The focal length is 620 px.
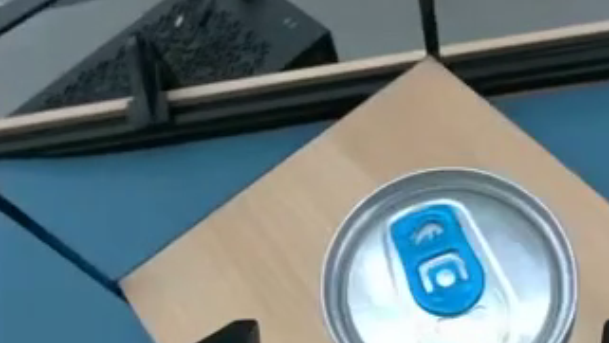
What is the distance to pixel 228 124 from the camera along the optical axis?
401mm

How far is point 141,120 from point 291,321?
0.606 feet

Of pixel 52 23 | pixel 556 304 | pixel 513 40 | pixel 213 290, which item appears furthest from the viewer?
pixel 52 23

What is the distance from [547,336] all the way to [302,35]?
0.712 metres

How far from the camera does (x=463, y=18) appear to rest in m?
1.434

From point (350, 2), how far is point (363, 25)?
0.291ft

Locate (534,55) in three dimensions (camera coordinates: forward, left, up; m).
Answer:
(0.364, -0.138, 0.069)

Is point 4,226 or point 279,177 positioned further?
point 4,226

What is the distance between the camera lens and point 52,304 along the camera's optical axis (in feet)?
1.209

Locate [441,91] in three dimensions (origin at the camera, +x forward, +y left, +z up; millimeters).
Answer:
(335, -75, 43)

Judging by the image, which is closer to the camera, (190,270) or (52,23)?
(190,270)

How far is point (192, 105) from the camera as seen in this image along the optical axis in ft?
1.355

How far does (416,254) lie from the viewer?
0.137 metres

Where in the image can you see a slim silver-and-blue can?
(448, 315)

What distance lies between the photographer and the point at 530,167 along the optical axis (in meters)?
0.297

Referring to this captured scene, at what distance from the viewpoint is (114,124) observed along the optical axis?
1.386 ft

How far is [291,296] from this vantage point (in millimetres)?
298

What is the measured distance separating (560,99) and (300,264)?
187mm
